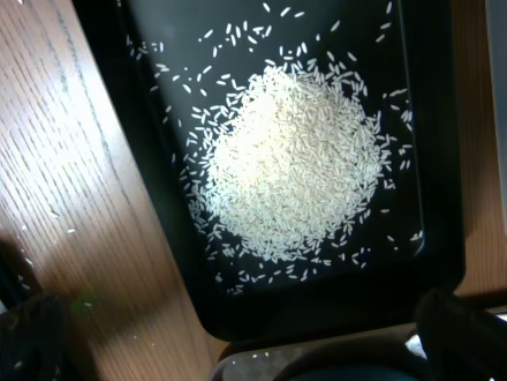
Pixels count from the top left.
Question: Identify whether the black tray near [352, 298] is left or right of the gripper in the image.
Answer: Right

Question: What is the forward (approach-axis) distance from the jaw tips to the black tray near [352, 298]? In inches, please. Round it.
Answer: About 6 in

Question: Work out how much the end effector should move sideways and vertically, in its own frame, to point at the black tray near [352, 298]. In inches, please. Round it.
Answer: 3 in to the right / 5 in down

